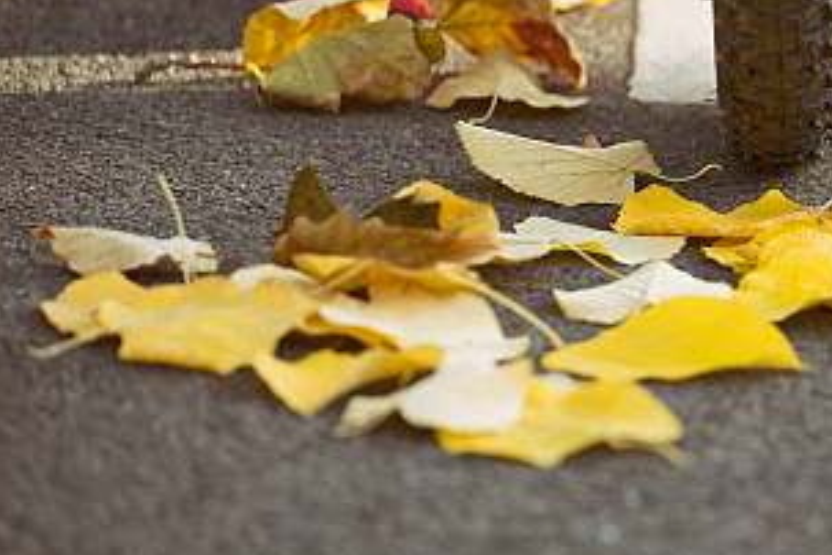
A straight line from point <418, 449> to the yellow leaf at <679, 344> would be 110 mm long.
The distance from the camera to the yellow leaf at <679, 344> is 1052 mm.
Of point <418, 449> and point <141, 188>, nearest the camera position is point <418, 449>.
The camera sees point <218, 402> at a depth of 1020 mm.
